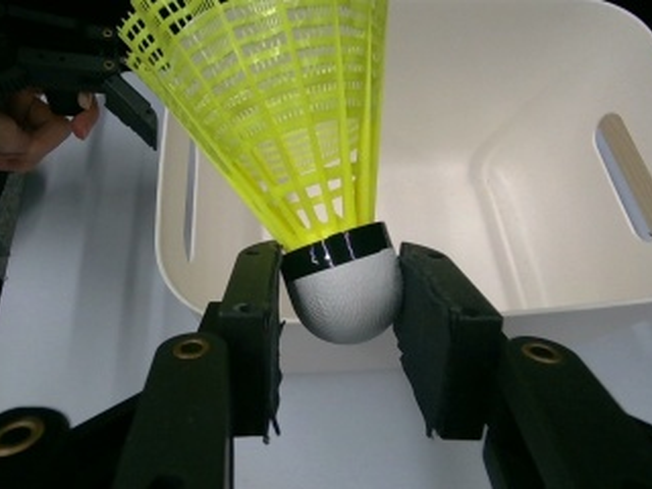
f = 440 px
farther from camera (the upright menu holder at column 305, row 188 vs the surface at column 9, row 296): Not visible
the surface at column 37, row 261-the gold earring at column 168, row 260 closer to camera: Not in view
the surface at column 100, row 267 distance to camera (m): 0.319
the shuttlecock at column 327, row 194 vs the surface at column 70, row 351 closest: shuttlecock at column 327, row 194
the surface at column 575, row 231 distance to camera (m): 0.309
